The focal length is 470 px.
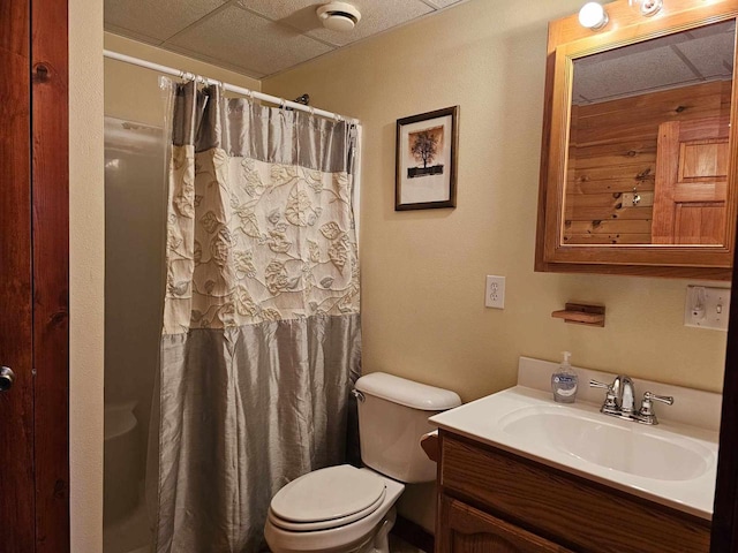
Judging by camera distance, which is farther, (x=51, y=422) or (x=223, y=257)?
(x=223, y=257)

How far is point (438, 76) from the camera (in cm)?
192

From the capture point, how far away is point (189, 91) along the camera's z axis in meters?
1.67

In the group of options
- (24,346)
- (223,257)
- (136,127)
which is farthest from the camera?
(136,127)

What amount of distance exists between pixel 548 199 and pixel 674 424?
74 cm

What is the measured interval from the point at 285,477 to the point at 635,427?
1373mm

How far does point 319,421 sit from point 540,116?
1531 mm

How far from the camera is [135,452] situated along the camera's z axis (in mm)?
2074

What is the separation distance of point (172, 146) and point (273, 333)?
811mm

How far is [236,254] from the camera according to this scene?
5.97 ft

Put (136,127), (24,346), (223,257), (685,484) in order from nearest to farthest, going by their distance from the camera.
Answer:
(685,484) → (24,346) → (223,257) → (136,127)

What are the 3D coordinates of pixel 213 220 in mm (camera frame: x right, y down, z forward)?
(-574, -207, 1741)

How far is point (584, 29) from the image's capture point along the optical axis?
1410 millimetres

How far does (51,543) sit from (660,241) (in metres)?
1.85

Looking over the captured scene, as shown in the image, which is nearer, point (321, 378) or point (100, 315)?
point (100, 315)

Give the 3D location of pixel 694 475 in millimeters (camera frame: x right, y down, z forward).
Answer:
(798, 487, 1152)

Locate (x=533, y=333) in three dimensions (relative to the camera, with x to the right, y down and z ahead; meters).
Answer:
(0.58, 0.20, 1.67)

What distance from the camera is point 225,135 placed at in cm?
177

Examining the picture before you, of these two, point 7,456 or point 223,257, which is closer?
point 7,456

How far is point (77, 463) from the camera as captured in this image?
132cm

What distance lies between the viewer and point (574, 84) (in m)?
1.44

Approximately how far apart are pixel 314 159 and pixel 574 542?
1.66 m

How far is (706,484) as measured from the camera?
3.33ft
